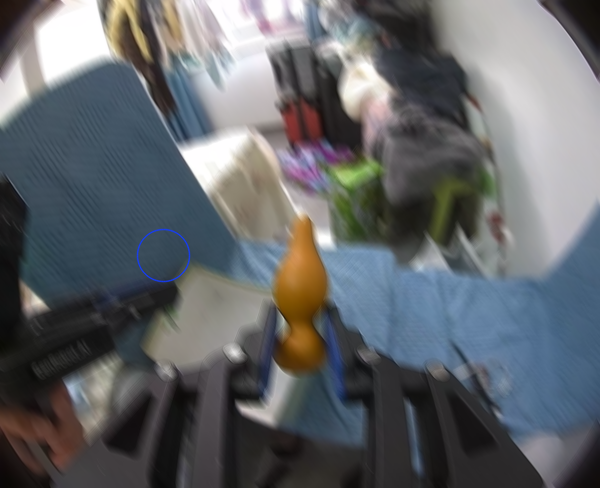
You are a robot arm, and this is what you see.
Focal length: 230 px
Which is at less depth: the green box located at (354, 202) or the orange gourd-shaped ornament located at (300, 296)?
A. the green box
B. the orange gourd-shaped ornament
B. the orange gourd-shaped ornament
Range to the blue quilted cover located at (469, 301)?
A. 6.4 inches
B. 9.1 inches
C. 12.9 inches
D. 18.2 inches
C. 12.9 inches
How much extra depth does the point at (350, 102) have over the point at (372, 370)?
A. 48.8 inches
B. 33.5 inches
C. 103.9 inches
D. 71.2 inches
B. 33.5 inches
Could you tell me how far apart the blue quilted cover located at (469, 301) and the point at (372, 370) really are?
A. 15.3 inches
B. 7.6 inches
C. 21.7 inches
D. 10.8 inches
A. 15.3 inches
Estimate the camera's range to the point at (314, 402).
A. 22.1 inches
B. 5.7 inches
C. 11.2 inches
C. 11.2 inches
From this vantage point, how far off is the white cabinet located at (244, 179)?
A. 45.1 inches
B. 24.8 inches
B. 24.8 inches
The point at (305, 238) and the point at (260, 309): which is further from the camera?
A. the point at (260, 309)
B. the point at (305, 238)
A. the point at (260, 309)
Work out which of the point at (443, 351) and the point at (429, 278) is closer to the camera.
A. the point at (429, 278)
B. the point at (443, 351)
B. the point at (443, 351)
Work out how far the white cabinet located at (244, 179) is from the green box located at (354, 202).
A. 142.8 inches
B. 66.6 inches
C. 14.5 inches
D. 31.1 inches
C. 14.5 inches
